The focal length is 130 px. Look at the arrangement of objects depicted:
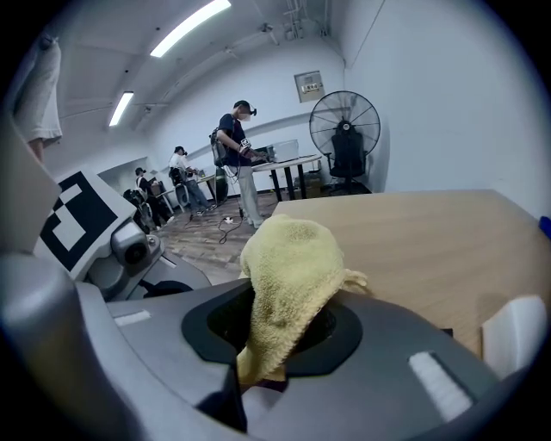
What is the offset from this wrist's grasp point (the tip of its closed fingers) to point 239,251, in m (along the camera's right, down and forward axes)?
(-0.413, 0.348, 1.339)

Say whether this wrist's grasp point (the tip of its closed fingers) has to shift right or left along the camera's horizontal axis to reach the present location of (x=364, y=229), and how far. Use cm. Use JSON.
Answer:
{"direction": "right", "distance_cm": 17.3}

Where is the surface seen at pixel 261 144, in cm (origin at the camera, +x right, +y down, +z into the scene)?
(-31.8, -157.0, 257.4)

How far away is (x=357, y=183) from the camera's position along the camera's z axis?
90.88 inches

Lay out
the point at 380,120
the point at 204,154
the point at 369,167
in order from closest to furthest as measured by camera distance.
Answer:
the point at 380,120 < the point at 369,167 < the point at 204,154

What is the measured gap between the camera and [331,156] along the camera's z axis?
1.526m

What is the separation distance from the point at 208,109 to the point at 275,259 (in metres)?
3.758

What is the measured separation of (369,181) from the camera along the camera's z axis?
74.11 inches

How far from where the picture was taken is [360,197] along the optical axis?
1.068 feet

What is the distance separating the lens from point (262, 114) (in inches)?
87.40

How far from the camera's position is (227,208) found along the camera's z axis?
8.992 ft

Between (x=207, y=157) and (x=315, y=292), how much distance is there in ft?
12.270

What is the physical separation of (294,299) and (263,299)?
20 millimetres

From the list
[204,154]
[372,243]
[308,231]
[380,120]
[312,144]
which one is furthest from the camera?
[204,154]

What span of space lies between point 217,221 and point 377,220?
2451 mm

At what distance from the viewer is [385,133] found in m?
1.086

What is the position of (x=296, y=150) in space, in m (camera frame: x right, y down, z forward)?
(0.258, -0.845, 1.525)

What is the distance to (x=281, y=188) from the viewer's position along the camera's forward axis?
2.728 metres

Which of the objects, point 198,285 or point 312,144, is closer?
point 198,285

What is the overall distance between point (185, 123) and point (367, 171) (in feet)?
14.499

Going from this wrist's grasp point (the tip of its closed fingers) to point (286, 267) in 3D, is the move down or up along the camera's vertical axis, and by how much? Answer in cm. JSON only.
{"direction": "up", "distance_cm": 2.3}

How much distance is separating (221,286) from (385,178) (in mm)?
1996

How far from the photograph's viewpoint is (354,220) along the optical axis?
250 mm

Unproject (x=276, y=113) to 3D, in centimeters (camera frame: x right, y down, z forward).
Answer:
(1.4, -203.2, 214.5)

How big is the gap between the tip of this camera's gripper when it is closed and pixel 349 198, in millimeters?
330

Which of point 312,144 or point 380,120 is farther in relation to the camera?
point 312,144

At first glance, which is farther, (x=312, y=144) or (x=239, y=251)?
(x=312, y=144)
